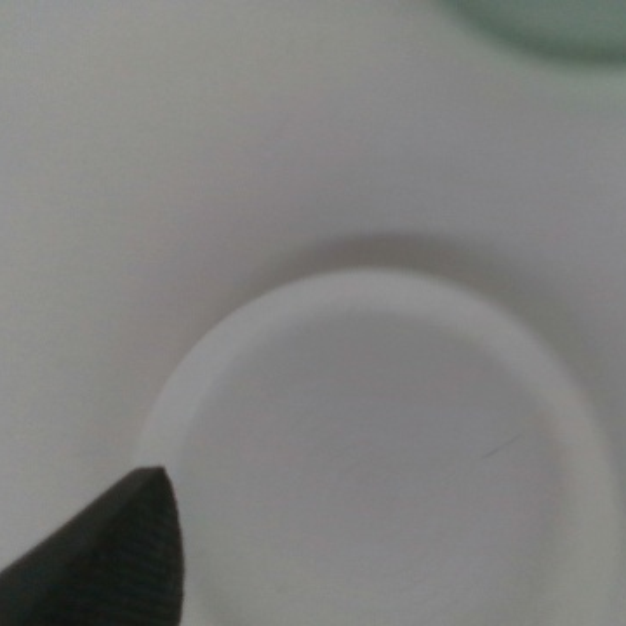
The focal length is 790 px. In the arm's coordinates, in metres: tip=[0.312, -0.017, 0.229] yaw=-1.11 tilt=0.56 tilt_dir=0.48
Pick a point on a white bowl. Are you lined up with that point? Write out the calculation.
White bowl: pixel (385, 454)
Spot straight below the gripper: (430, 476)
Gap right in the picture ≈ -0.018 m
Gap up in the picture ≈ 0.010 m
Picture right, in the arm's axes = (cos(yaw), sin(yaw)) = (cos(-1.11), sin(-1.11)) = (0.445, -0.896)
Picture up, in the arm's axes = (-sin(yaw), cos(yaw)) = (0.896, 0.445)
Move = gap right × picture right + gap up × picture up = -0.018 × (0.445, -0.896) + 0.010 × (0.896, 0.445) = (0.001, 0.021) m
New position = tip + move = (0.312, -0.017) + (0.001, 0.021) = (0.313, 0.004) m
Distance to move = √(0.001² + 0.021²) = 0.021 m
Lined up (within 0.02 m)? 0.021 ≥ 0.02, so no
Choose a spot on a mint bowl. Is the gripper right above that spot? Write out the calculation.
Mint bowl: pixel (599, 26)
Spot straight below the gripper: (430, 476)
Gap right in the picture ≈ 0.083 m
Gap up in the picture ≈ 0.189 m
Picture right, in the arm's axes = (cos(yaw), sin(yaw)) = (cos(-1.11), sin(-1.11)) = (0.445, -0.896)
Picture up, in the arm's axes = (-sin(yaw), cos(yaw)) = (0.896, 0.445)
Move = gap right × picture right + gap up × picture up = 0.083 × (0.445, -0.896) + 0.189 × (0.896, 0.445) = (0.206, 0.010) m
New position = tip + move = (0.312, -0.017) + (0.206, 0.010) = (0.518, -0.007) m
Distance to move = √(0.206² + 0.010²) = 0.206 m
Lined up (within 0.02 m)? 0.206 ≥ 0.02, so no
